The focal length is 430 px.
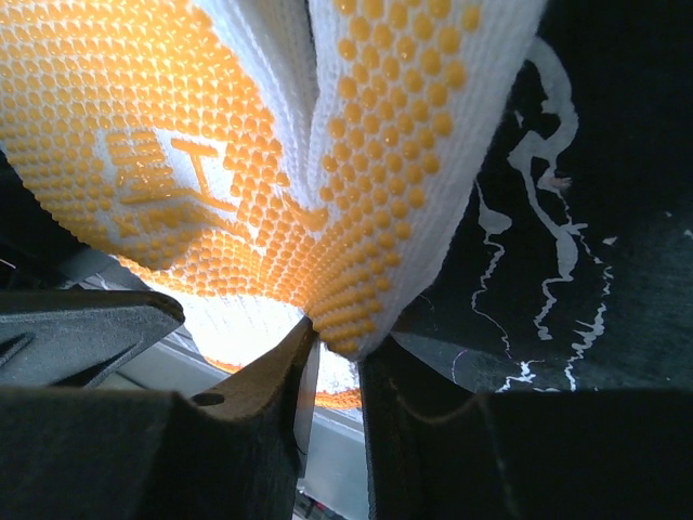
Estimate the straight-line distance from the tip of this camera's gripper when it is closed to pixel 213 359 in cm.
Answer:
6.3

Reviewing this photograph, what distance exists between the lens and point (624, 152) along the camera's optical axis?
0.07m

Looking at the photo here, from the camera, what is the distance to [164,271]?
0.438 feet

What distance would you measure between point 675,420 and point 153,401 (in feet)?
0.13

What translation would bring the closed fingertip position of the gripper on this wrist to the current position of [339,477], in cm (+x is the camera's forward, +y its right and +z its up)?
(24.0, -0.5, -17.6)

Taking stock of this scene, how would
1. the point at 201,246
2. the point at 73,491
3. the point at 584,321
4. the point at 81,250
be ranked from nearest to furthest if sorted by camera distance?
the point at 73,491 < the point at 584,321 < the point at 201,246 < the point at 81,250

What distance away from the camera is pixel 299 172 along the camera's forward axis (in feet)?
0.27

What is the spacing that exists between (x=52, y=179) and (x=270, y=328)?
78mm

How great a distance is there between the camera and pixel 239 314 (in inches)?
5.65

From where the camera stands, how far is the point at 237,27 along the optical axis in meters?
0.07

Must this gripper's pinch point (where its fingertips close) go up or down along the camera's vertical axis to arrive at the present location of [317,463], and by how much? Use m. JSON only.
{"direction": "down", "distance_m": 0.164}

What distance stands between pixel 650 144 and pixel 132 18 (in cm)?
9.4

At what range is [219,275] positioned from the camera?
130 millimetres

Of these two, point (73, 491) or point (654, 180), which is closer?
point (73, 491)

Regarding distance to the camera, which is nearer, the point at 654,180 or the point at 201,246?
the point at 654,180

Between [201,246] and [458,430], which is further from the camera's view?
[201,246]

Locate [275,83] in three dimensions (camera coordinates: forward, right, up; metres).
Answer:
(0.071, -0.012, 0.030)

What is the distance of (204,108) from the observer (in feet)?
0.29

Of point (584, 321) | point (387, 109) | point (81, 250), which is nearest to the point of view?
point (387, 109)

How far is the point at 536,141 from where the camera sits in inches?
2.80

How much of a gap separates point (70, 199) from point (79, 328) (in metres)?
0.04

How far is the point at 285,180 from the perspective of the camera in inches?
3.54

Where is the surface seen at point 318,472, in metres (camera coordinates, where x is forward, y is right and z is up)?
(0.421, -0.028, -0.207)

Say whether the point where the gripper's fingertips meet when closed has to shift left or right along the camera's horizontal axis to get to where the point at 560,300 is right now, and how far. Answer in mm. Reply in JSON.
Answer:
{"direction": "right", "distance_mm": 51}

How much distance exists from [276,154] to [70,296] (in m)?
0.07

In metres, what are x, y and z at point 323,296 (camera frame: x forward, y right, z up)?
(0.106, -0.006, -0.008)

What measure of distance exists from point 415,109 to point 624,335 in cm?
7.3
